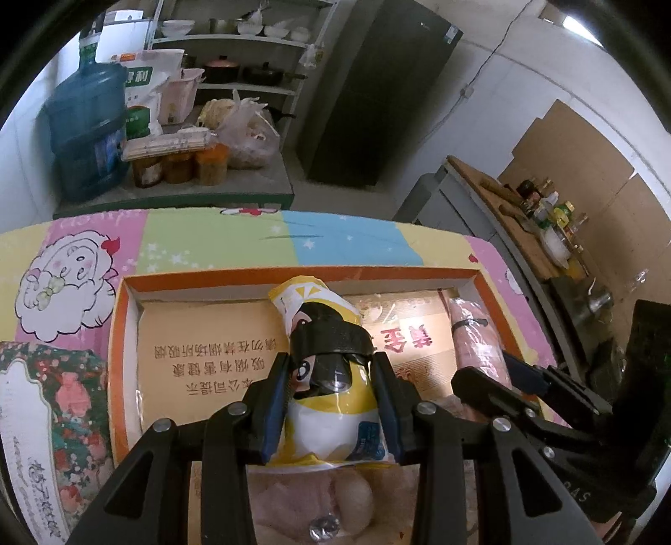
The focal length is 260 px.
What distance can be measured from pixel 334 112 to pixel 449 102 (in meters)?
0.808

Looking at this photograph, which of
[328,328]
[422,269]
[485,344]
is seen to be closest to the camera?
[328,328]

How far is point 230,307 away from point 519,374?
0.667 ft

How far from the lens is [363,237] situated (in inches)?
9.82

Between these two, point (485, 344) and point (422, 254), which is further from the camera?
point (422, 254)

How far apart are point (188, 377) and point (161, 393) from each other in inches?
0.78

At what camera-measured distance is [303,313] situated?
0.123m

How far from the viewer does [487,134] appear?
110.3 centimetres

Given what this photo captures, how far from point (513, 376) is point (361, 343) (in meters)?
0.125

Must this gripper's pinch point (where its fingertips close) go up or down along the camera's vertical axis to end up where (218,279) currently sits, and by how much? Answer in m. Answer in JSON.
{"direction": "up", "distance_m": 0.043}

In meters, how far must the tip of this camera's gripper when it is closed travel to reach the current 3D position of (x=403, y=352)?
0.076

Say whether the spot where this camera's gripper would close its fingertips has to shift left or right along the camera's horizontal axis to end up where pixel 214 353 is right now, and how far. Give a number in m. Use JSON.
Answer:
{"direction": "left", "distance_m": 0.070}

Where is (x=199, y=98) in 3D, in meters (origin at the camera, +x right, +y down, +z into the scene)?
(-0.809, -1.178, 1.065)

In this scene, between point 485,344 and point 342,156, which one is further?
point 342,156

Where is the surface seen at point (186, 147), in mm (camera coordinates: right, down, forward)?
(-393, -390, 526)

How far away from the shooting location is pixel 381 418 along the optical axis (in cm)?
8.7

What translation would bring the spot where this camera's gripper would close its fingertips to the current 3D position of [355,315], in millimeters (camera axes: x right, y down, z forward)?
(12, -23, 1)

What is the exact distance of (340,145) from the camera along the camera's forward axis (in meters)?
1.509

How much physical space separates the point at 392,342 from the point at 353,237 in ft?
0.359

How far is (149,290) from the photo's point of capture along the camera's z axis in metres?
0.124

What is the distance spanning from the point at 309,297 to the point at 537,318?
79.3cm

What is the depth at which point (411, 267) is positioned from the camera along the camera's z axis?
194 millimetres

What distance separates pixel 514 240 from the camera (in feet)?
2.092

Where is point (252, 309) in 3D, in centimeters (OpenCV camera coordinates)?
(-5.2, 1.0, 16.1)

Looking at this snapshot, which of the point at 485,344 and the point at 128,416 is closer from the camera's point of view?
the point at 128,416

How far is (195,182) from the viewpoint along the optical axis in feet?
2.027

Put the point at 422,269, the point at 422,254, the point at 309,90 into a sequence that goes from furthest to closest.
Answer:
1. the point at 309,90
2. the point at 422,254
3. the point at 422,269
